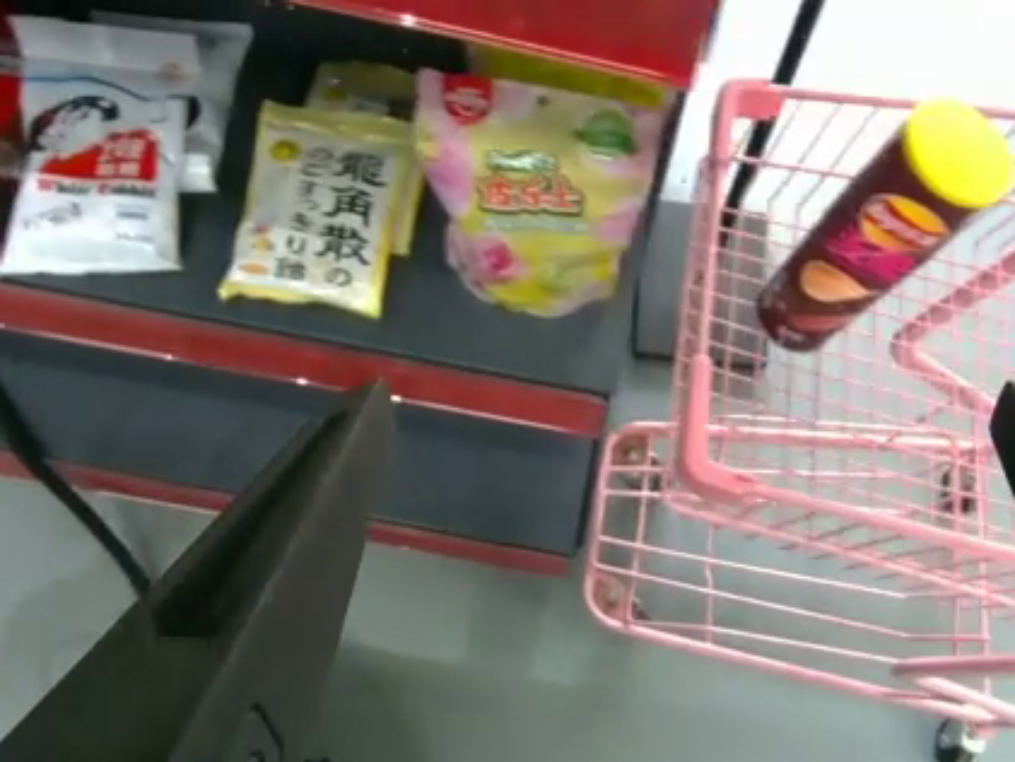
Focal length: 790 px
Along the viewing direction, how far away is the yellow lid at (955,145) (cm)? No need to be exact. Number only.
43
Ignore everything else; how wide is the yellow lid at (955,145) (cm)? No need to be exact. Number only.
7
